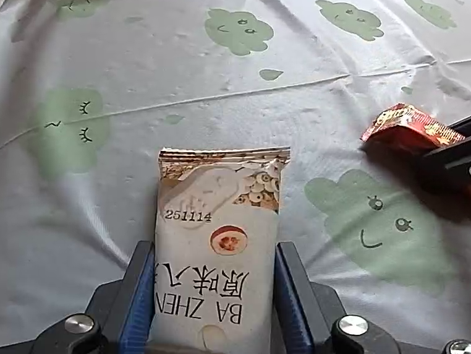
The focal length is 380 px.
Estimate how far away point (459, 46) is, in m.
0.241
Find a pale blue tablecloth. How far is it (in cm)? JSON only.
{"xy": [224, 67], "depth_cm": 21.2}
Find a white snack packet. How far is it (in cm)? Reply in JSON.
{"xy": [217, 265], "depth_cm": 10.6}
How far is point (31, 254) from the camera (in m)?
0.126
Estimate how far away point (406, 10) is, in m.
0.281
